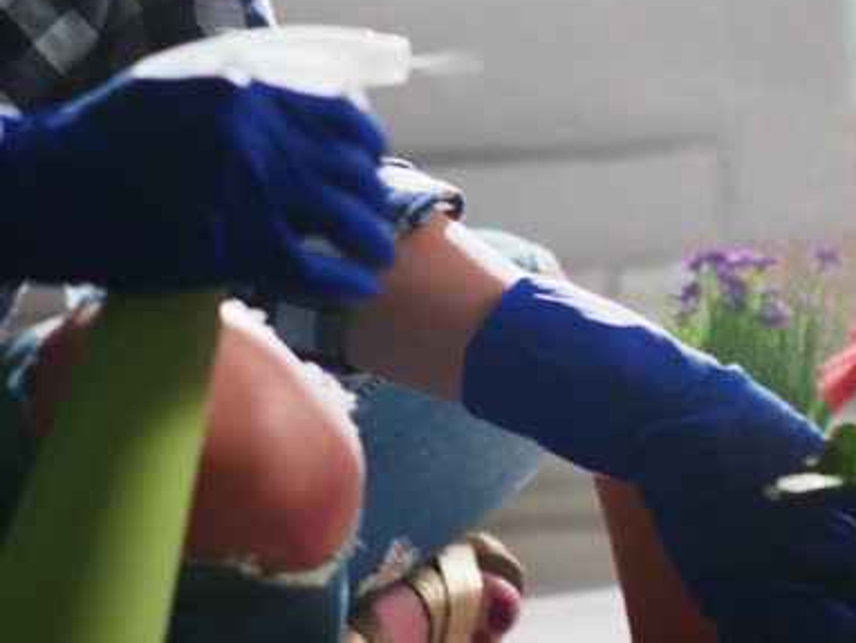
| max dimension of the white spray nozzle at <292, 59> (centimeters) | 9.2 |
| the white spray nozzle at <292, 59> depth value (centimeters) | 107.8 |
